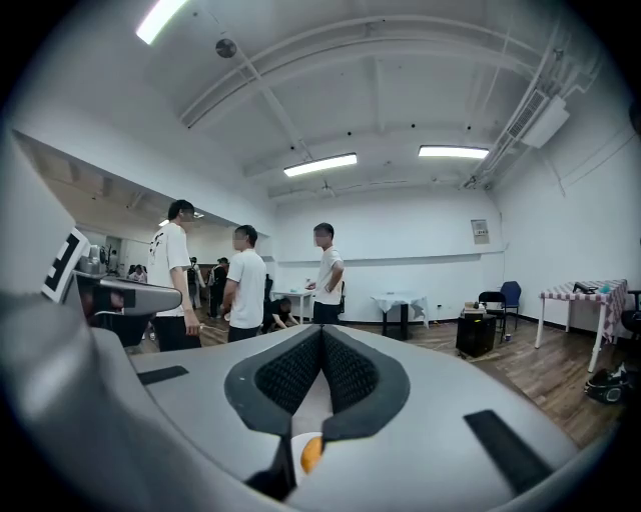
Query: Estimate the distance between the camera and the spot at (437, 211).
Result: ~3.03 m
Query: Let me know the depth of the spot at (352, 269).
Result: ~3.60 m
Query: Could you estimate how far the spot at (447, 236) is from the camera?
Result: ~2.91 m
